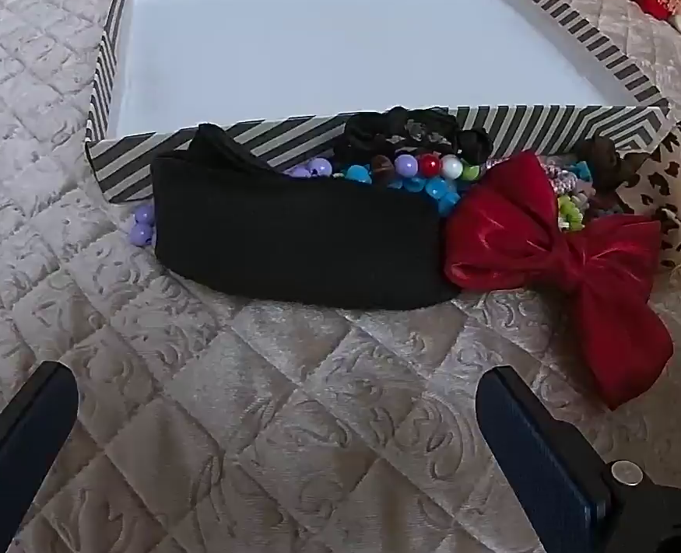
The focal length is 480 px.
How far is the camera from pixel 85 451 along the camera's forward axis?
0.133m

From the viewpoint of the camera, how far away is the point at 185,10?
0.292 metres

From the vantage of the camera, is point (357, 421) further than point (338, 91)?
No

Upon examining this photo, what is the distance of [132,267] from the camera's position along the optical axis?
0.175 metres

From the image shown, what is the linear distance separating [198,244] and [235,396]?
0.052 meters

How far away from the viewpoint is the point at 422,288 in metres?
0.163

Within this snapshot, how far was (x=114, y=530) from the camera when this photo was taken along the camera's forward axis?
12.2 cm

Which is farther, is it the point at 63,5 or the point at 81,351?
the point at 63,5

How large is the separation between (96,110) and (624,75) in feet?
1.072

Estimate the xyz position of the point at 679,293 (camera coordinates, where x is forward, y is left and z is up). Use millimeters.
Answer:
(199, -172, -12)

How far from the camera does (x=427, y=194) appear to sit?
0.183 m

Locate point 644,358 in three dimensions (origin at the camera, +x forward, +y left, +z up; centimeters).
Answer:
(15.5, -11.7, -3.3)

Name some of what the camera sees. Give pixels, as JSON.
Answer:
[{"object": "black band", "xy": [294, 242]}]

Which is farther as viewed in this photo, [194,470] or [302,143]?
[302,143]

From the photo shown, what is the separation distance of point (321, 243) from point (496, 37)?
267mm

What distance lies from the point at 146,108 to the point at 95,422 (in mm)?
166

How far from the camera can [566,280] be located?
16.7 centimetres

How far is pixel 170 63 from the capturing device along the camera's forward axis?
253mm
